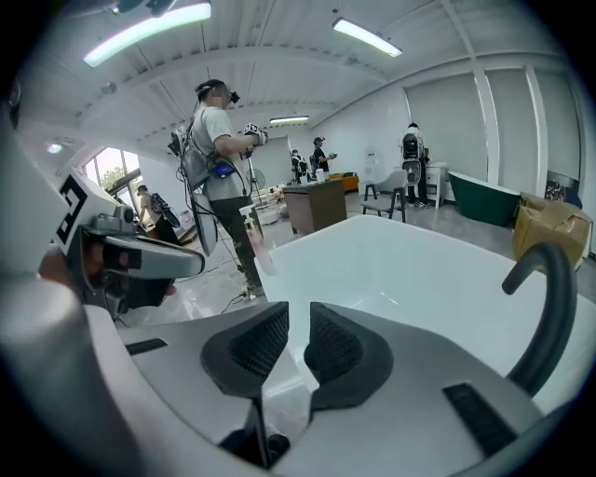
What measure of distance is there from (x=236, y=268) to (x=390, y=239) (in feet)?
5.684

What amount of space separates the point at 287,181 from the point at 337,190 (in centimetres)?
423.2

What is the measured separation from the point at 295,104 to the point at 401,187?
3.801 meters

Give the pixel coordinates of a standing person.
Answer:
(218, 157)

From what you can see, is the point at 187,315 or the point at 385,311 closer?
the point at 385,311

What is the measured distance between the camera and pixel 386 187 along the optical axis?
148.5 cm

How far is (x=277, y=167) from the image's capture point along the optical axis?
4.981 meters

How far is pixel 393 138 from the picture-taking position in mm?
2484

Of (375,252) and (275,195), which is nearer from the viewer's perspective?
(375,252)

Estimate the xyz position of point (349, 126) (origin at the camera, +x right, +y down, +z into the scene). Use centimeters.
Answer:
(148.9, -316.9, 337.2)

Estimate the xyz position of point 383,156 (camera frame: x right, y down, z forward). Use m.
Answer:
(2.102, -1.961, 2.922)

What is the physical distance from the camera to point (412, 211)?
2.017 meters

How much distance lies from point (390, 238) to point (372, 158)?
339.0cm

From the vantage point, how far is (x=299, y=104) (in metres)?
3.076

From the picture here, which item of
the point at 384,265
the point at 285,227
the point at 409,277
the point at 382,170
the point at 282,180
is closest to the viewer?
the point at 409,277

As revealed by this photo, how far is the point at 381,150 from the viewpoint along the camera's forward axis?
9.508 feet

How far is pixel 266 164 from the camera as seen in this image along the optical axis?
190.39 inches

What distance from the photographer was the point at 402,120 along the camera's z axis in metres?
2.097
